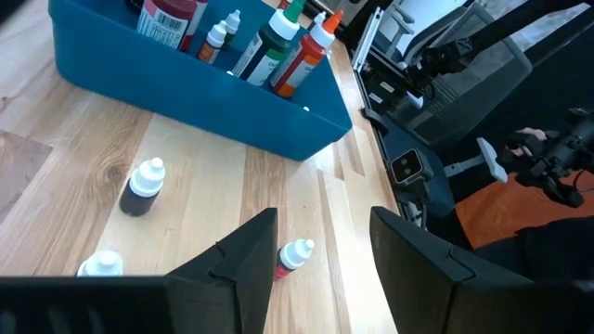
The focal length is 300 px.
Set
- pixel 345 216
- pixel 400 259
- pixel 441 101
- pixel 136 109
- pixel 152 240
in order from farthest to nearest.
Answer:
1. pixel 441 101
2. pixel 345 216
3. pixel 136 109
4. pixel 152 240
5. pixel 400 259

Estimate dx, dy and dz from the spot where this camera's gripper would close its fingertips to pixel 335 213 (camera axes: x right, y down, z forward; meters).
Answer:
(0.030, 0.029, 0.221)

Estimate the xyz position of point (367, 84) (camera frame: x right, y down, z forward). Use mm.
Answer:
(195, -245, 863)

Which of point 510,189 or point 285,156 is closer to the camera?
point 285,156

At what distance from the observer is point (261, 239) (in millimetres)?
79

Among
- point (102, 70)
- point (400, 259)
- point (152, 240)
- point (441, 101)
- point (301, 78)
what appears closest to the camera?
point (400, 259)

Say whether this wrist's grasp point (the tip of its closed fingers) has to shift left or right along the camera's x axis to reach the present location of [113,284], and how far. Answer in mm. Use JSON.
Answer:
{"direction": "left", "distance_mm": 32}

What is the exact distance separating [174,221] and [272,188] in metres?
0.104

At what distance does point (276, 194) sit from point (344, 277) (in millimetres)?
102

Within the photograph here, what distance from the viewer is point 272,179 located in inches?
11.83

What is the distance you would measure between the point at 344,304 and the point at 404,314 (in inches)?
7.93

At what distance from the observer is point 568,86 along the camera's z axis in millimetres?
1802

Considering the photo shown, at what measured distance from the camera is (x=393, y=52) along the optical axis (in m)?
3.416

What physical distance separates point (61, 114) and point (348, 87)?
49.0 centimetres

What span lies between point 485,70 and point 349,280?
197.3cm

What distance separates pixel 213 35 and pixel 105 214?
0.716 ft

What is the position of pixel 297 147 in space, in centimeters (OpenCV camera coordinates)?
(-0.2, -2.3, 31.8)

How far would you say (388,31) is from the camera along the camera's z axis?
339.1cm

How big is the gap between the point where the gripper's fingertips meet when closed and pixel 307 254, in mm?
109

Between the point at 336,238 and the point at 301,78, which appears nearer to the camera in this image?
the point at 336,238

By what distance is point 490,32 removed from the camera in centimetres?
74.4

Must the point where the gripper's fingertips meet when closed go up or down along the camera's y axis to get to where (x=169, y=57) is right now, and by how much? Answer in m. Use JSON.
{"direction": "up", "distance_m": 0.099}

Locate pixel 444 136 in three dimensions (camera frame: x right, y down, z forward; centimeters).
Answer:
(97.0, -22.2, 200.3)

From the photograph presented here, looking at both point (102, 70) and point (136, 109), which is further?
point (136, 109)

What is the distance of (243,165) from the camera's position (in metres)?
0.287

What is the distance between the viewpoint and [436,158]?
6.376 feet

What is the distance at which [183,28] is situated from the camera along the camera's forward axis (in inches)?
9.55
